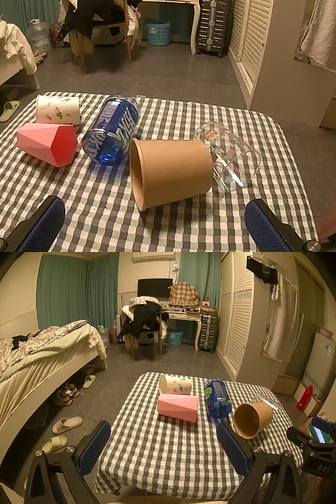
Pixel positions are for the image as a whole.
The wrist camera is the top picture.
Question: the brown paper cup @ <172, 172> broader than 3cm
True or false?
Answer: True.

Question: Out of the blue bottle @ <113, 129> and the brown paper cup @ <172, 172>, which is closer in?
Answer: The brown paper cup.

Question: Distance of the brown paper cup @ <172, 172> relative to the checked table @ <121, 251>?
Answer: Approximately 11.0cm.

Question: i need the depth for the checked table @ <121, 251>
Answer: Approximately 22.1cm.

